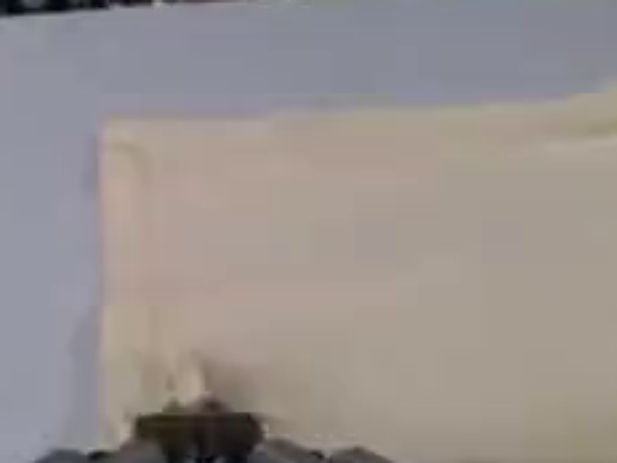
**Question:** Which has the lower depth value, the point at (610, 22) or the spot near (567, 246)? Use a full sentence.
**Answer:** Between the point at (610, 22) and the spot near (567, 246), the lens is nearest to the spot near (567, 246).

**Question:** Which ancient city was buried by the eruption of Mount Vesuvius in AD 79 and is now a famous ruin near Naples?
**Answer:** It was Pompeii, though nearby Herculaneum was buried as well.

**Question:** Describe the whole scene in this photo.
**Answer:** A beige, cloth-like sheet lies flat on a pale bluish-grey surface, running out of view on the right. Dark gripper parts show at the bottom edge, next to a small raised fold in the sheet. The picture is quite blurry, and there is something dark in the top left corner.

**Question:** Need depth of the point at (599, 27) from the camera. Use a full sentence.
**Answer:** In this image, the depth of the point at (599, 27) is roughly 23.6 in.

**Question:** Work out how far the point at (121, 62) is from the camera's viewpoint. Use a full sentence.
**Answer:** The point at (121, 62) appears at a camera distance of 21.1 in.

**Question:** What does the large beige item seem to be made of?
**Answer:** Fabric, it seems

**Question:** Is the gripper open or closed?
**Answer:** It looks closed or nearly closed, though the blur makes it hard to be certain.

